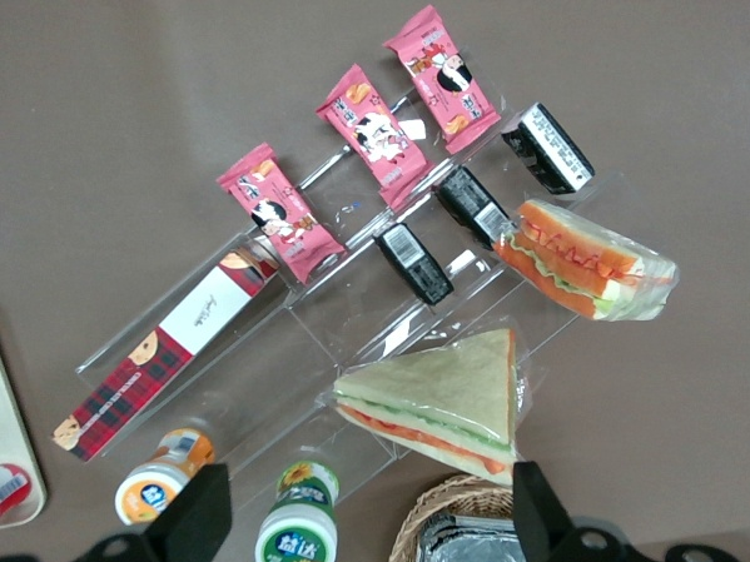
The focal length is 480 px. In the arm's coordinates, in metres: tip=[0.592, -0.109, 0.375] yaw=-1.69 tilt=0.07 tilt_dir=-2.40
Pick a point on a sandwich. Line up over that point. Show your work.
Sandwich: at (443, 401)
Where the gripper would land: (379, 289)
Offset right in the picture ≈ 0.043 m
Offset up in the picture ≈ -0.045 m
Picture right, in the arm's axes = (cos(yaw), sin(yaw)) = (cos(-1.69), sin(-1.69)) = (-0.119, -0.993)
Picture up, in the arm's axes = (-sin(yaw), cos(yaw)) = (0.993, -0.119)
Move = offset right × picture right + offset up × picture up = 0.043 × (-0.119, -0.993) + (-0.045) × (0.993, -0.119) = (-0.050, -0.037) m
New position = tip + move = (0.592, -0.109) + (-0.050, -0.037) = (0.542, -0.146) m
Distance to move = √((-0.050)² + (-0.037)²) = 0.062 m
Lined up already (within 0.02 m)? 0.062 ≥ 0.02, so no
